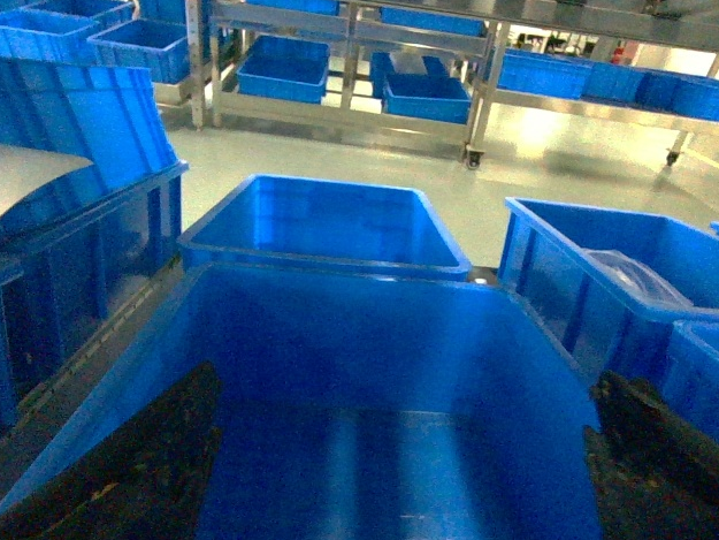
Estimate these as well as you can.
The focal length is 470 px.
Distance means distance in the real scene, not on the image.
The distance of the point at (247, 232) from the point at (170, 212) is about 0.140 meters.
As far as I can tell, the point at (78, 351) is 0.539 meters from the camera.
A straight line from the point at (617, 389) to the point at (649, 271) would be 0.697 meters long.
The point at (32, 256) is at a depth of 0.448 meters.
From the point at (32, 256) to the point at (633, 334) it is 0.610 meters.
